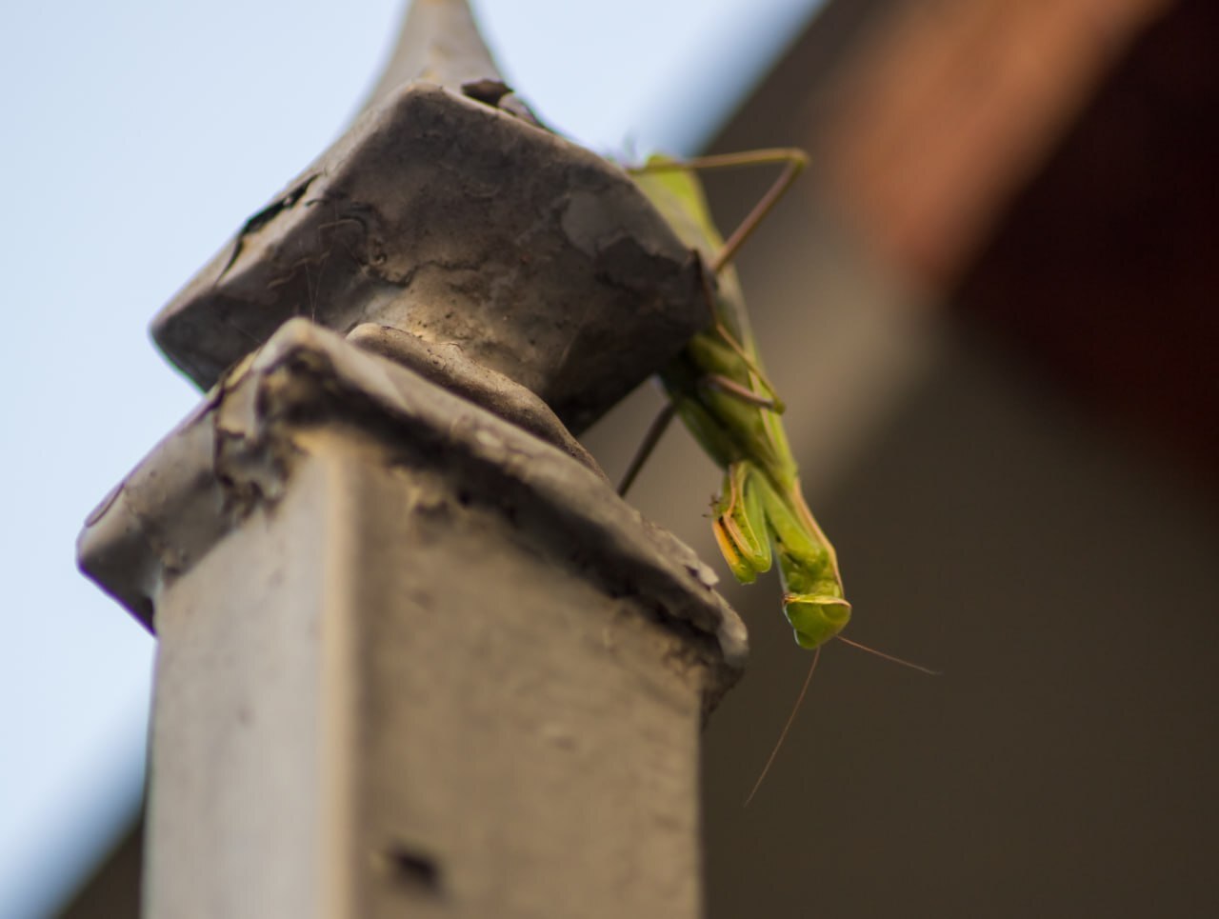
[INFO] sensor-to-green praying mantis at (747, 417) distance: 0.227 m
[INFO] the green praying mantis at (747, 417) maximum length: 0.070 m
